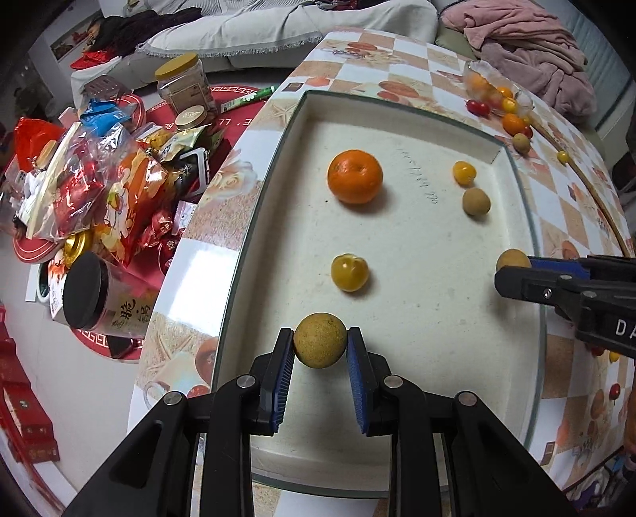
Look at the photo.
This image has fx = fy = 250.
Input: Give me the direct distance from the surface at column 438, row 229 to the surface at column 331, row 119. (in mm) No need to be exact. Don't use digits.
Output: One hundred forty-five millimetres.
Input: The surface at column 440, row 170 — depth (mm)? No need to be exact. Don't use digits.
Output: One hundred ninety-one millimetres.
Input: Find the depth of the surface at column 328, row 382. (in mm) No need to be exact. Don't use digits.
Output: One hundred thirty-eight millimetres.
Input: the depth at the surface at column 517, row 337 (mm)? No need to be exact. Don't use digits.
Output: One hundred forty-three millimetres.
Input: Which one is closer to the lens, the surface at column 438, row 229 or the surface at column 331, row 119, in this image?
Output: The surface at column 438, row 229.
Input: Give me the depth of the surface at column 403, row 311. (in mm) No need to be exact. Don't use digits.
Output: One hundred fifty-one millimetres.
